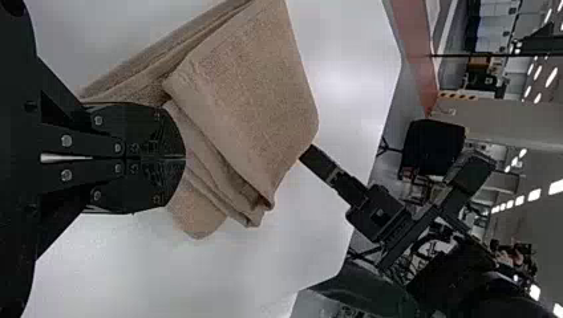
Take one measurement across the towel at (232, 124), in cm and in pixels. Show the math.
True span ≈ 19.3 cm
Edge pixels: (173, 33), (275, 191)
Span in pixels = sqrt((275 - 173)^2 + (191 - 33)^2) = 188 px
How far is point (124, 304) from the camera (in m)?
0.252
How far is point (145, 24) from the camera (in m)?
0.216
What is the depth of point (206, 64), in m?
0.230
